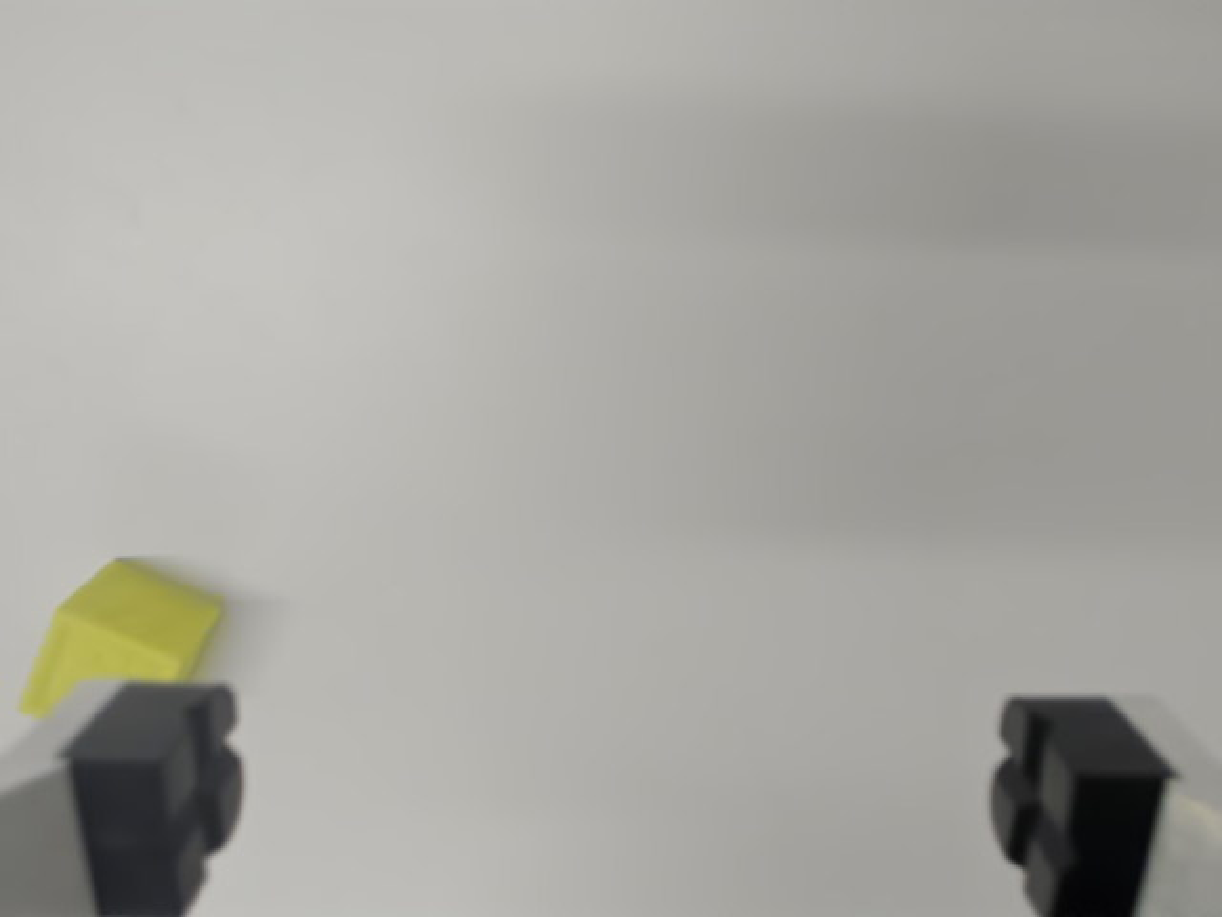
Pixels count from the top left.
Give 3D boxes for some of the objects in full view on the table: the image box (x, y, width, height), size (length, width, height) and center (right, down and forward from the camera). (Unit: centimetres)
yellow block: [21, 560, 202, 156]; [7.0, 4.2, 5.3]; [-21.2, 7.2, 42.8] cm

